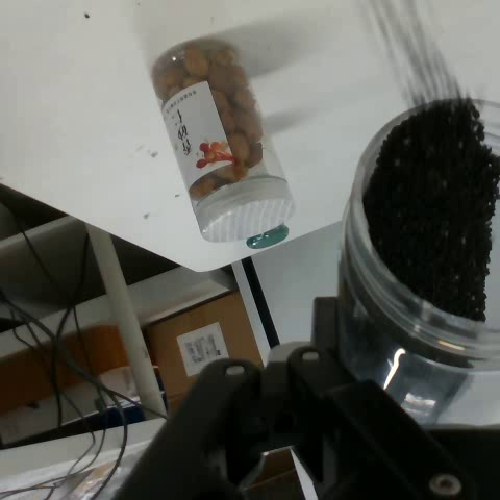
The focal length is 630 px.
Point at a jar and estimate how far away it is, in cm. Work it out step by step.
Position in the image: (232, 174)
Edges: (188, 41), (253, 235)
Size in the image = √((253 − 188)² + (235 − 41)²) = 205 px
Real size ≈ 13.4 cm
Depth = focal length × real size / size in the image = 630 × 13.4 / 205 = 41.2 cm
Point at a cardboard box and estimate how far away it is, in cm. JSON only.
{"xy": [211, 332], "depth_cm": 146.5}
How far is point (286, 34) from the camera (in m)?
0.44
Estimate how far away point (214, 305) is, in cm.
146.2
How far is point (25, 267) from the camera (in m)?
1.34
